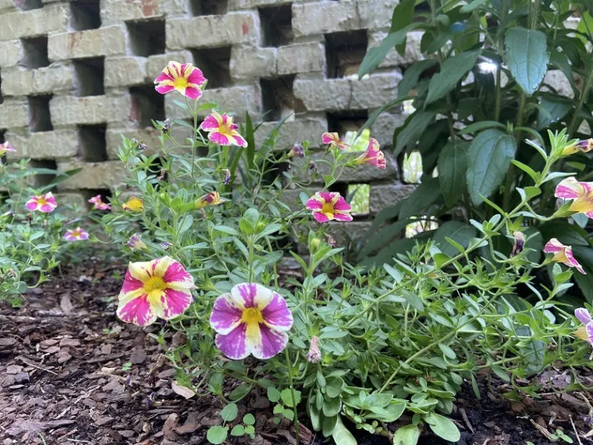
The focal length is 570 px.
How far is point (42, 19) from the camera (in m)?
1.182
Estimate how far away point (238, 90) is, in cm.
107.8
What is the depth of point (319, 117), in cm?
105.5
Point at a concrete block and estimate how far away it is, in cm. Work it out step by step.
Pixel: (213, 31)
Opposite edges: (166, 35), (259, 27)
Span in the image = √((259 - 166)² + (35 - 27)²) = 93 px
Physical span ≈ 18.0 cm
Distance = focal length · physical span / span in the image = 570 · 18.0 / 93 = 110.3 cm
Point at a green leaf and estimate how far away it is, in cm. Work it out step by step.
Pixel: (488, 162)
Opposite edges: (474, 203), (500, 131)
Span in the image = √((500 - 474)² + (203 - 131)²) = 77 px
Physical span ≈ 10.0 cm
Distance = focal length · physical span / span in the image = 570 · 10.0 / 77 = 74.0 cm
